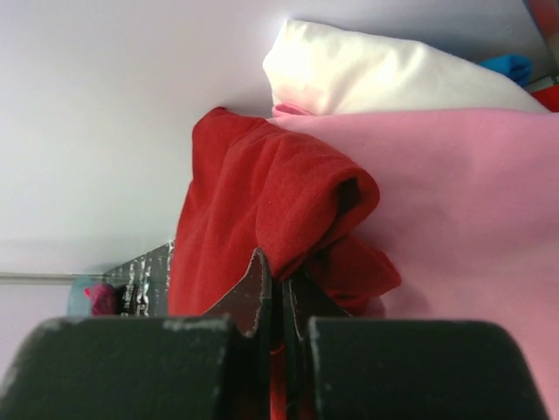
Depth difference? the point at [289, 48] vs. the pale pink t-shirt near [463, 201].
0.036 m.
Depth difference? the point at [492, 52] vs. the point at [465, 129].
0.057 m.
Which is nearer to us in this shot, the point at [273, 75] or the point at [17, 178]?
The point at [273, 75].
I want to know how far the white t-shirt near [376, 73] is from the camera.
0.183 m.
How far from the camera would you say the point at [259, 149] is?
0.175 m.
What's the z-distance of the point at [317, 31] from the camera?
0.187 m.
Judging from the image, how far is the white t-shirt near [376, 73] from the pale pink t-shirt near [463, 201]?
0.081 m.
Estimate the true distance between the point at [492, 52] and the point at [289, 48].
0.135 m.
